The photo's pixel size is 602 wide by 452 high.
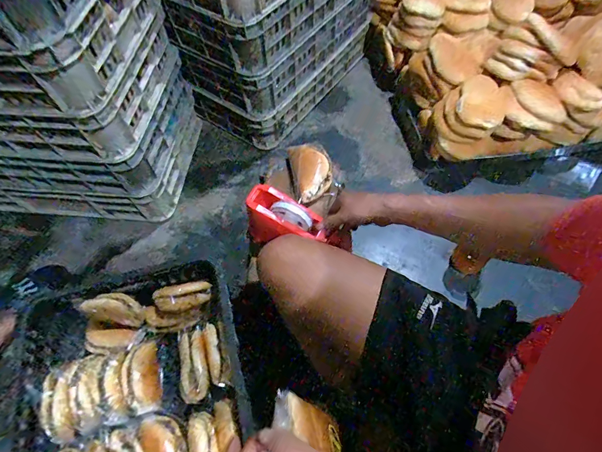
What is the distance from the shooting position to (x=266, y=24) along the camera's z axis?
0.845m

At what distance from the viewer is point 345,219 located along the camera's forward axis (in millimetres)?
599

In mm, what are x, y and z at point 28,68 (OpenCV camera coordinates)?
(-452, -261, 595)

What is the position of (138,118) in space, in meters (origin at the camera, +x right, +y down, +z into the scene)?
(-0.373, -0.247, 0.825)

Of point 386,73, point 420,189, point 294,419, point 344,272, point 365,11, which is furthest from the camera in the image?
point 386,73

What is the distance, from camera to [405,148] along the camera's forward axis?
1.141 metres

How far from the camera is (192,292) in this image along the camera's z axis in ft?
2.614

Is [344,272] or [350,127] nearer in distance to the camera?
[344,272]

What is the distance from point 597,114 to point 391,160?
21.87 inches

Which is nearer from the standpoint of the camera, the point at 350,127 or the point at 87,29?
the point at 87,29

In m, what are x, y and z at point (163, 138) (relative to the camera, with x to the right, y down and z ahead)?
(-0.361, -0.228, 0.939)

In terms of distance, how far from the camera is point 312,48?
3.468ft

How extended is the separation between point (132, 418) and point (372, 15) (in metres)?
1.356

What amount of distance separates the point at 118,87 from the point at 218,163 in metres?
0.420

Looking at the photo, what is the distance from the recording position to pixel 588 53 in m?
0.954

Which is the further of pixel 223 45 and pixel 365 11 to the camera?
pixel 365 11

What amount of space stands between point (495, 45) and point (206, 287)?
3.358 ft

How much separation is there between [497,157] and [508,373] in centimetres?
82.4

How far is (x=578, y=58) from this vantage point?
0.958 m

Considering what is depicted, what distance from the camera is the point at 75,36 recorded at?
60.5cm

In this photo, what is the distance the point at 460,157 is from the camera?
1.010 metres

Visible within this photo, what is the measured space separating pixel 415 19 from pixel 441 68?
0.213m

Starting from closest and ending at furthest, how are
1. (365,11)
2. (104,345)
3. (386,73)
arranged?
(104,345) < (365,11) < (386,73)
